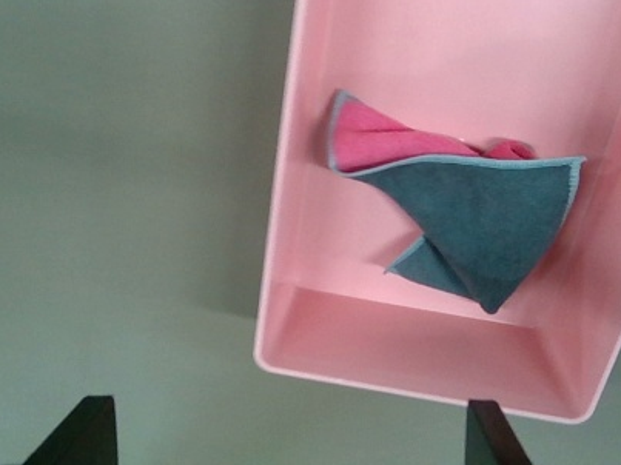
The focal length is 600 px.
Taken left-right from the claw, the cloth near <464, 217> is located 108 mm right.
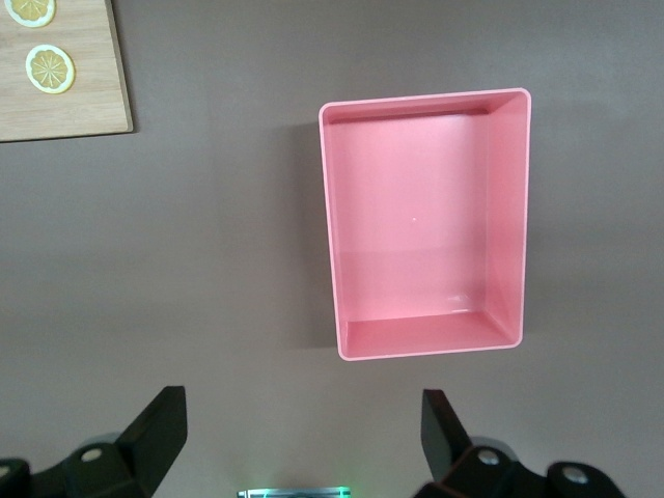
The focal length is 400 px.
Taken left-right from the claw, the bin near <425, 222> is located 146 mm right.
